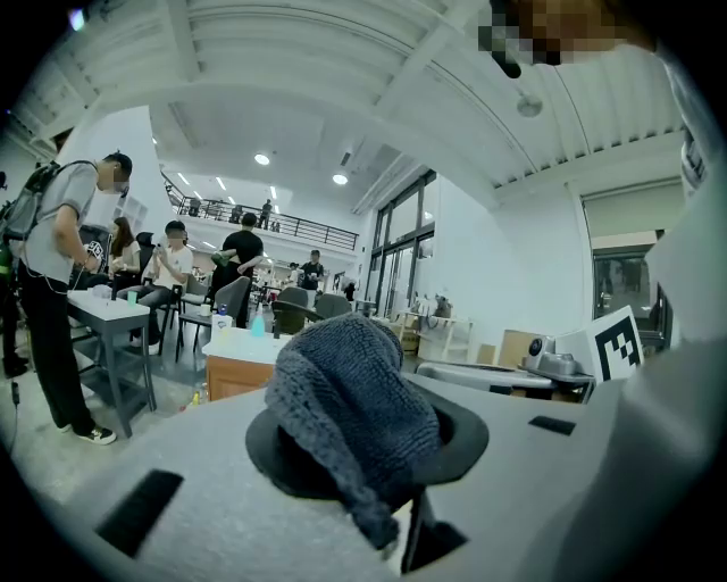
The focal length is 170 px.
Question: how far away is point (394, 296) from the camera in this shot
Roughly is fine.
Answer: Around 450 cm.

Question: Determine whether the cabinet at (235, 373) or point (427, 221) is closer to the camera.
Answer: The cabinet at (235, 373).

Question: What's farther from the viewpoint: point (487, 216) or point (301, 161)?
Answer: Point (301, 161).

